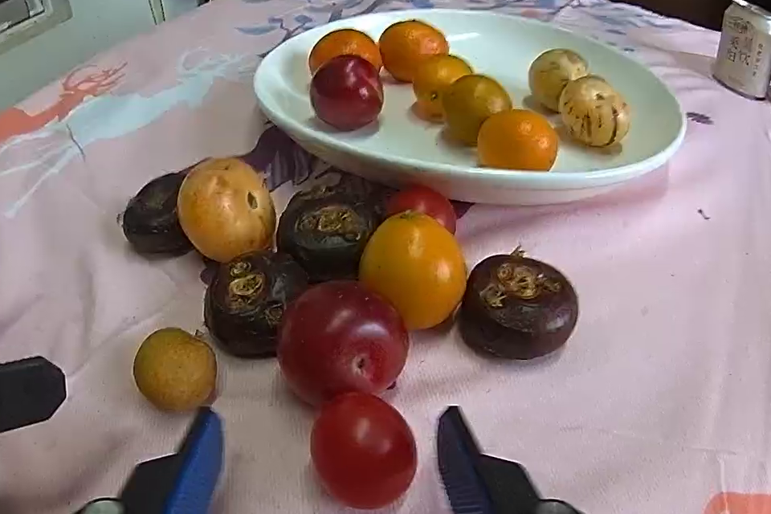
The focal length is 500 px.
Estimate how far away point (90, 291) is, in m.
0.200
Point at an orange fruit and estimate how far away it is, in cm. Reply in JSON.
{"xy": [518, 138], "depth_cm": 19.6}
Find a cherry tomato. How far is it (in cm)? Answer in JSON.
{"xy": [361, 442], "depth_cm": 11.7}
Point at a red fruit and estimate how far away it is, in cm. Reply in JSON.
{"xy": [344, 338], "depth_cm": 13.4}
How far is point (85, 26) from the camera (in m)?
1.127
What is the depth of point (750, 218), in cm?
20.0
